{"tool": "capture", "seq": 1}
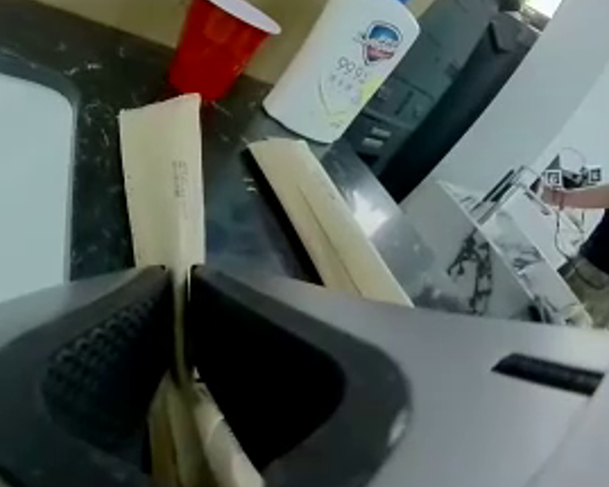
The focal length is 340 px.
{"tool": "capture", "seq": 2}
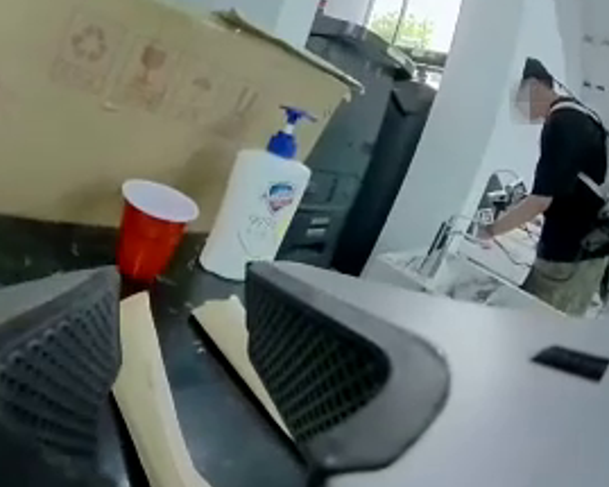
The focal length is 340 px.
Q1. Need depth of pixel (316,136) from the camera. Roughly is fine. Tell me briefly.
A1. Pixel (316,136) appears at a camera distance of 477 mm.

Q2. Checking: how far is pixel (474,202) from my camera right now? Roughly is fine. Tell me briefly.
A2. Measured from the camera, pixel (474,202) is 1309 mm away.

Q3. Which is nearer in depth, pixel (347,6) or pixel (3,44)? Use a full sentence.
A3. Pixel (347,6) and pixel (3,44) differ in depth, and the closer of them is pixel (3,44).

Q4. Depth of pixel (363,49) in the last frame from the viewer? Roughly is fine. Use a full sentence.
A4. Relative to the camera, pixel (363,49) in the last frame sits at a depth of 915 mm.

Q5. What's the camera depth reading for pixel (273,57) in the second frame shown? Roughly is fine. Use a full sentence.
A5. Pixel (273,57) in the second frame shown sits 336 mm from the camera.

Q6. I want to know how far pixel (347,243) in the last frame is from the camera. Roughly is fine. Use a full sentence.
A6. Measured from the camera, pixel (347,243) in the last frame is 1567 mm away.

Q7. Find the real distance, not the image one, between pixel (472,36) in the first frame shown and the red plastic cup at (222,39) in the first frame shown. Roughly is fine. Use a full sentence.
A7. Measured point to point, pixel (472,36) in the first frame shown and the red plastic cup at (222,39) in the first frame shown are 1053 mm apart.

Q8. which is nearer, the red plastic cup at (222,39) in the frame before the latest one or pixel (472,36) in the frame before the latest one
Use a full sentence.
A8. Depth-wise, of the red plastic cup at (222,39) in the frame before the latest one and pixel (472,36) in the frame before the latest one, the nearer is the red plastic cup at (222,39) in the frame before the latest one.

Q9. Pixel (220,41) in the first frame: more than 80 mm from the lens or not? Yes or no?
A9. Yes.

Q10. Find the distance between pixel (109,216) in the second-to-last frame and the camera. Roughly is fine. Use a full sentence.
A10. The distance between the lens and pixel (109,216) in the second-to-last frame is 131 mm.

